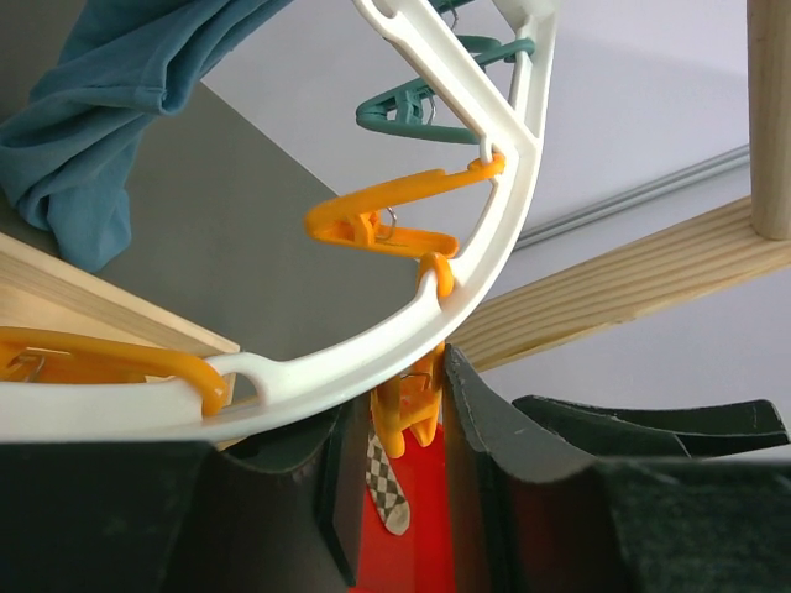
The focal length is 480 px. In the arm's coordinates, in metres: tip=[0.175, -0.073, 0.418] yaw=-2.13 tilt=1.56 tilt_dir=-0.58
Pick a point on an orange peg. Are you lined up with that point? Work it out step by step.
Orange peg: at (402, 420)
Going straight down, the gripper lands: left of the picture
Error right in the picture: about 0.001 m
Error up in the picture: about -0.019 m
Picture right, in the arm's axes = (cos(yaw), sin(yaw)) = (cos(-2.13), sin(-2.13)) = (-0.531, -0.848)
Picture up, in the arm's axes = (-sin(yaw), cos(yaw)) = (0.848, -0.531)
Move = error right * picture right + error up * picture up = 0.001 * (-0.531, -0.848) + (-0.019) * (0.848, -0.531) = (-0.017, 0.009) m
Target = tip + move = (0.175, -0.073) + (-0.017, 0.009) = (0.158, -0.064) m
Distance to move = sqrt((-0.017)^2 + 0.009^2) = 0.019 m
Lined up (within 0.02 m)? 0.019 < 0.02, so yes
